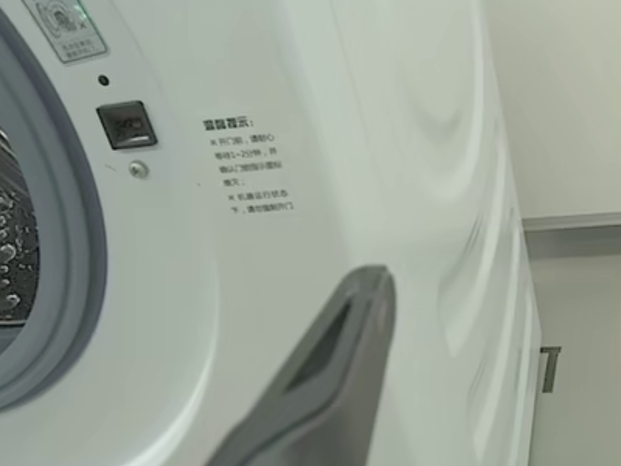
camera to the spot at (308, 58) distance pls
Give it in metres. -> 0.314 metres
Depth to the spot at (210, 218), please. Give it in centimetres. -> 35.5 centimetres
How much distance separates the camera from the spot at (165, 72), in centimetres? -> 32.5 centimetres
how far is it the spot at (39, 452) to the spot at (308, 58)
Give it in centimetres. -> 31.3 centimetres
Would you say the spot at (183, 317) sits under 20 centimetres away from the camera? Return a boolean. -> False
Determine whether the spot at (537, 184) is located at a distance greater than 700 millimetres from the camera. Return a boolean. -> True
